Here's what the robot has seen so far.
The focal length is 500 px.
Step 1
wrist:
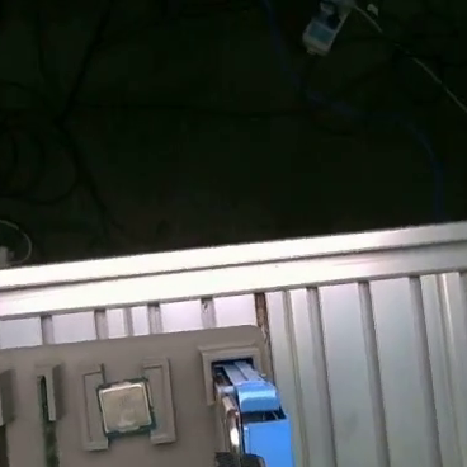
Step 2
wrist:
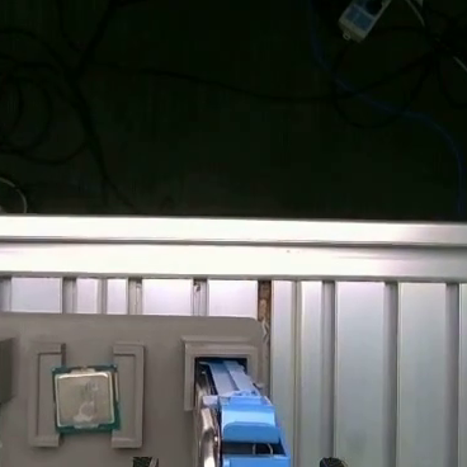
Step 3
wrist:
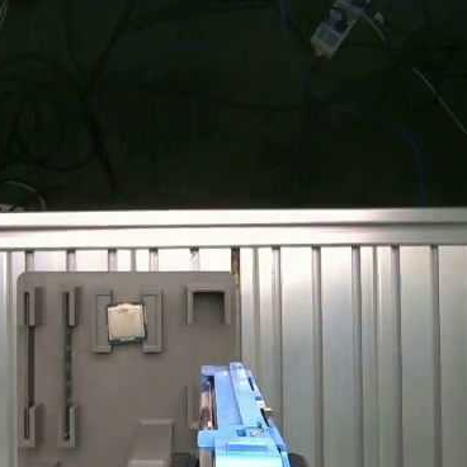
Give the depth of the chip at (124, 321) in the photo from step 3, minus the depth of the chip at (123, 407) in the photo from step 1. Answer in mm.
117
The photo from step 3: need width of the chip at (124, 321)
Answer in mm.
35
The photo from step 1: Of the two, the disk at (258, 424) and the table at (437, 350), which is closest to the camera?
disk
